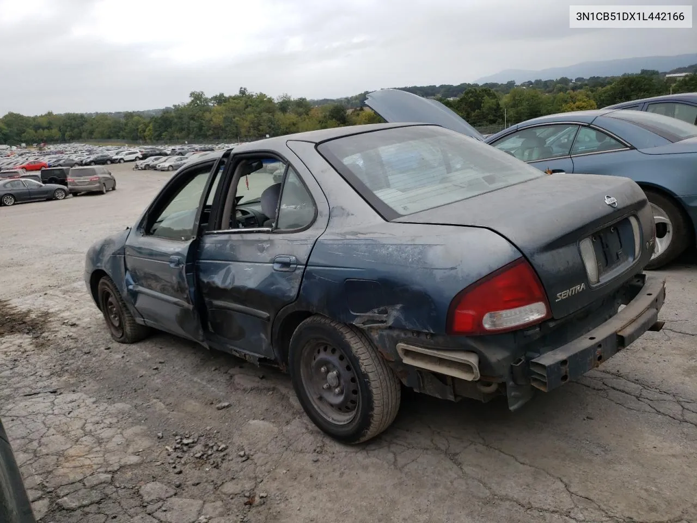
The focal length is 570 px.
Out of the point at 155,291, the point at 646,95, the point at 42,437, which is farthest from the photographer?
the point at 646,95

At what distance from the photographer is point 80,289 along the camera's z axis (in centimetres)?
751

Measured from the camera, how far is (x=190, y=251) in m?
3.79

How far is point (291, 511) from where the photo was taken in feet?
8.61

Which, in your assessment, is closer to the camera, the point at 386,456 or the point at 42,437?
the point at 386,456

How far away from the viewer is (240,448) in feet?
10.5

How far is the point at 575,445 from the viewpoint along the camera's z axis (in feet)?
9.37

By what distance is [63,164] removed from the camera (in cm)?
5994

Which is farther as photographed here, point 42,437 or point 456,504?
point 42,437

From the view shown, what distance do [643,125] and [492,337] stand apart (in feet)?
14.1

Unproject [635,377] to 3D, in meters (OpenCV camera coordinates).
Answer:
(1.76, 0.71, 3.51)

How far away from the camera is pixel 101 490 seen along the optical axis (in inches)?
116

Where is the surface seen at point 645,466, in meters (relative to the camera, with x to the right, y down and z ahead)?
(1.37, 0.94, 2.64)

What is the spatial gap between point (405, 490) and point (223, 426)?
1314 millimetres

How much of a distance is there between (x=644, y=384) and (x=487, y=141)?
387 cm

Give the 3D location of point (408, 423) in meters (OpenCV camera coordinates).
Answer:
(0.34, 0.91, 3.25)

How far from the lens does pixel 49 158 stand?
7831cm

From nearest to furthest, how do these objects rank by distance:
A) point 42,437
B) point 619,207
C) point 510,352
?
point 510,352
point 619,207
point 42,437

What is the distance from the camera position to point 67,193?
2886 cm

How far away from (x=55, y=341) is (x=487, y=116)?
31706mm

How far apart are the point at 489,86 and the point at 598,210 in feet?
144

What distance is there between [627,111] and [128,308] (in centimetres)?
537
